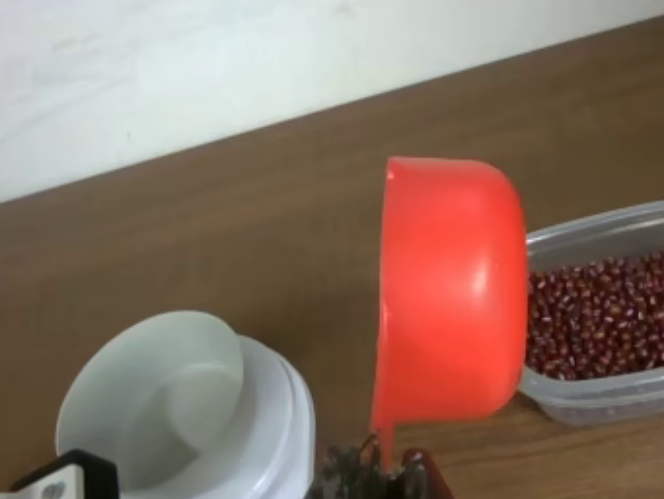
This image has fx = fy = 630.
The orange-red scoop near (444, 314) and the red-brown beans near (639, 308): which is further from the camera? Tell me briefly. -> That would be the red-brown beans.
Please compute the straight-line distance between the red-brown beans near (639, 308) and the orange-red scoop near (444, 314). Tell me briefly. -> Roughly 0.314 m.
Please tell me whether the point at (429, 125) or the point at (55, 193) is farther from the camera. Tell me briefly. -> The point at (55, 193) is farther.
